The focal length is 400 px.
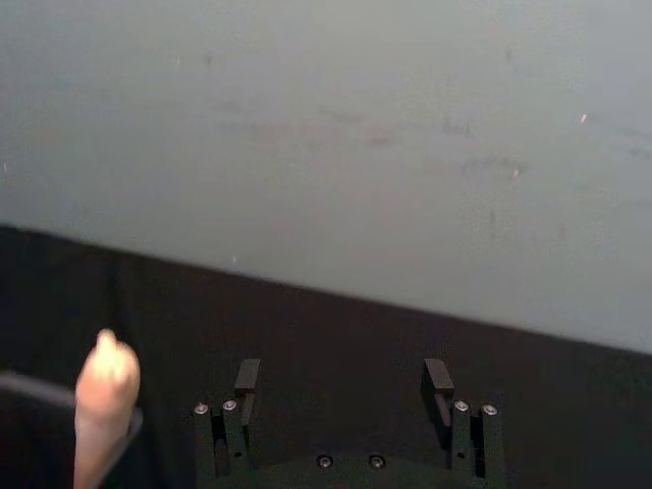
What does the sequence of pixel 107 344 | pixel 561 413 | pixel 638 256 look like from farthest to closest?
pixel 638 256
pixel 561 413
pixel 107 344

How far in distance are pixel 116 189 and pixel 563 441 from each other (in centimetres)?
47.6

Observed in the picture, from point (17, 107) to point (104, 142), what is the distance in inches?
4.02

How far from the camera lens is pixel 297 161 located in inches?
14.88

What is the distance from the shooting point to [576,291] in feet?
1.233

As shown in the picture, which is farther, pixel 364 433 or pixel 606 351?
pixel 606 351

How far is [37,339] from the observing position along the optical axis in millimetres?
330

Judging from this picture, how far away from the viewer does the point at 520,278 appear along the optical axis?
382 mm

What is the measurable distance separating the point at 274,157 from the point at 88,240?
27.2cm

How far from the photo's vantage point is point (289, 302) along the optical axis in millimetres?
404

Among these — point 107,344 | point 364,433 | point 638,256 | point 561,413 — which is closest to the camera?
point 107,344

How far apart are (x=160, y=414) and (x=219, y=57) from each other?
0.293 meters

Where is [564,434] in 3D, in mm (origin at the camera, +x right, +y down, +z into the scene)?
(177, 140, 292)

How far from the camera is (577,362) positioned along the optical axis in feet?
1.170

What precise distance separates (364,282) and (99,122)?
0.318m

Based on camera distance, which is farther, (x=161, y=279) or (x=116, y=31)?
(x=161, y=279)

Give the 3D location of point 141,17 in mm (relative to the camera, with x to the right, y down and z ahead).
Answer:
(-161, -200, 349)

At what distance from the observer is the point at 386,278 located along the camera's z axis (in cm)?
41.4

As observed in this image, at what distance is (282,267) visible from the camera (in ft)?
1.433

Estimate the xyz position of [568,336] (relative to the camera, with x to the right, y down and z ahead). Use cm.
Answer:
(24.6, 9.2, 40.0)

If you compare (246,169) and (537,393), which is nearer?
(537,393)

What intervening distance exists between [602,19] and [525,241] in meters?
0.178

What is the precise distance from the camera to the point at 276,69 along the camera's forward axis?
34.4 cm
